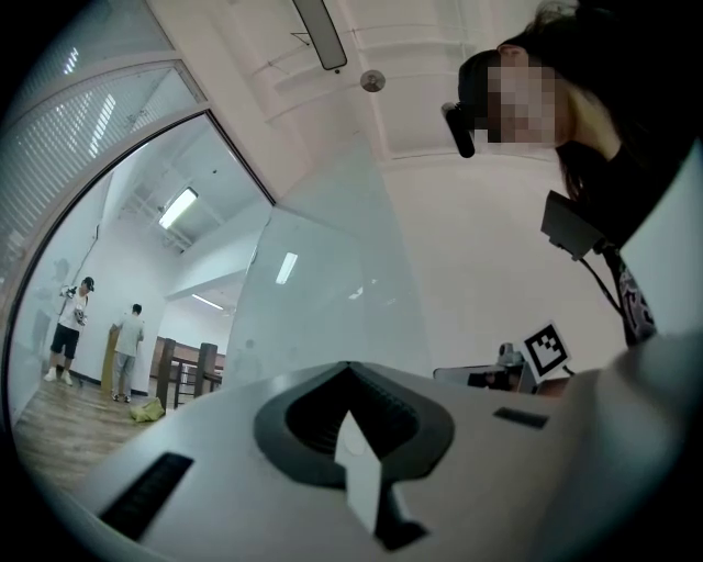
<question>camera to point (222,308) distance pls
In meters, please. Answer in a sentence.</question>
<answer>It's 4.577 m away.</answer>
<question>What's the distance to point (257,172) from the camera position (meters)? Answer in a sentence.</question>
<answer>The camera is 1.024 m from point (257,172).</answer>
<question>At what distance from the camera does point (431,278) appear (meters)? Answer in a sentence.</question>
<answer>It's 1.041 m away.</answer>
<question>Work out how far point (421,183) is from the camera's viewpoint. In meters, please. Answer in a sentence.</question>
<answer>Point (421,183) sits about 1.557 m away.</answer>
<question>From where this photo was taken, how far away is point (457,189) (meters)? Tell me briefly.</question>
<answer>Somewhere near 1.384 m.</answer>
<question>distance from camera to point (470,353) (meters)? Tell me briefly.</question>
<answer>Roughly 0.764 m.</answer>
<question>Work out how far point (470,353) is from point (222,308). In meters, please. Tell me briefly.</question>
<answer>Roughly 6.165 m in a straight line.</answer>
